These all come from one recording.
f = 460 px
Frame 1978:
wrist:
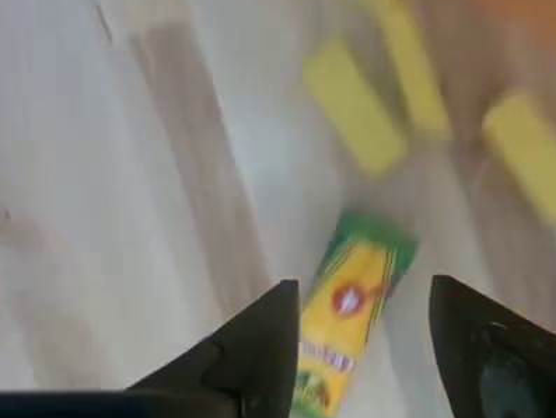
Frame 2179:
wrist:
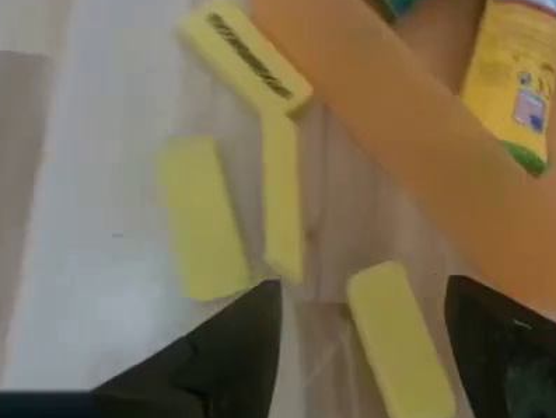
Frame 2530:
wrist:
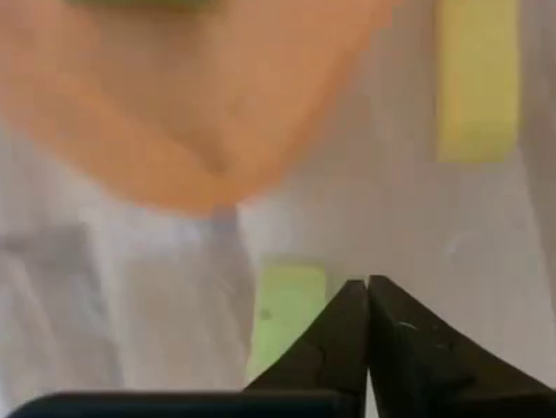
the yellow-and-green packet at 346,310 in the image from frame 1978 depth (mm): 191
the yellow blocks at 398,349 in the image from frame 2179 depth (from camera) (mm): 147
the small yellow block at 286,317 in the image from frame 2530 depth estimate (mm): 125
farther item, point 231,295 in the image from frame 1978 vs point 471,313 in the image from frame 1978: point 231,295 in the image from frame 1978
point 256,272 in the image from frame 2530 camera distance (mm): 132
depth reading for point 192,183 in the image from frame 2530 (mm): 133
